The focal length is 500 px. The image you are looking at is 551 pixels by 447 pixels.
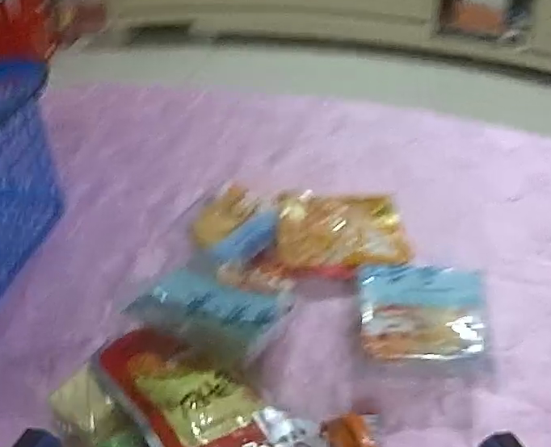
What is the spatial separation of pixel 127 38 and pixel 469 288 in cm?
178.3

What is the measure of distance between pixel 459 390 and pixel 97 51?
1830 millimetres

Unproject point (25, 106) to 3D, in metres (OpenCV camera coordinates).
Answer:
(-0.165, -0.083, 0.296)

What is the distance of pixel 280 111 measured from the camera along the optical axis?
0.47 meters

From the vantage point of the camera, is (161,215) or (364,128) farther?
(364,128)

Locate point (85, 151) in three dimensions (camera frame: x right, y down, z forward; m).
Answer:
(-0.181, -0.073, 0.448)

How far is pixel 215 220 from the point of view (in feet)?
1.09

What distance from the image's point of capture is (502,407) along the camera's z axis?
245 mm

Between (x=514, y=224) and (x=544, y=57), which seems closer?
(x=514, y=224)

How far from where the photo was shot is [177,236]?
35.6 cm

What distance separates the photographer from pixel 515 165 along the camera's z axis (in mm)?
405

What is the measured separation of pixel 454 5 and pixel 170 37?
3.271 ft

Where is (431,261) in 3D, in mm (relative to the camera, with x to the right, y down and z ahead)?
(107, 25, 327)

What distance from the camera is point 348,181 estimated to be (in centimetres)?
39.2

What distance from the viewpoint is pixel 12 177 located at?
0.31 m

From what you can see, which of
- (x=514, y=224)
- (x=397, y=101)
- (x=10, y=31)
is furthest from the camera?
(x=10, y=31)

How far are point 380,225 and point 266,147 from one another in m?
0.14

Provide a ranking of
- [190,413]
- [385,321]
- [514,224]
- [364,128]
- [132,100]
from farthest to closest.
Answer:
1. [132,100]
2. [364,128]
3. [514,224]
4. [385,321]
5. [190,413]

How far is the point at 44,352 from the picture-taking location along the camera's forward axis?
286mm

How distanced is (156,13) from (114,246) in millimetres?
1523

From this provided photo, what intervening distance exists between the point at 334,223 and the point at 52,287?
0.20m

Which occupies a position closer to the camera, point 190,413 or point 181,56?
point 190,413

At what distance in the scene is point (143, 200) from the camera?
0.39 meters
